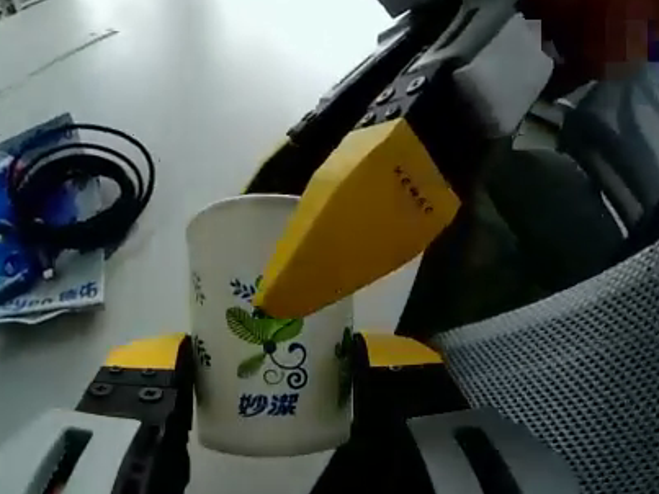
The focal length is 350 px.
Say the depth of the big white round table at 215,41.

42.3cm

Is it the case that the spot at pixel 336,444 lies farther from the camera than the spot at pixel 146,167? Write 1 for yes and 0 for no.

0

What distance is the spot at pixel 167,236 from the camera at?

22.2cm

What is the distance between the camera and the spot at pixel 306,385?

9.6cm

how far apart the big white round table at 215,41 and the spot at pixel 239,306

47.5cm

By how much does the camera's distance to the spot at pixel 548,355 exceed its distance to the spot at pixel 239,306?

4.2cm

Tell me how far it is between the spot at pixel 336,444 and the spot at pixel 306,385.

2.8cm

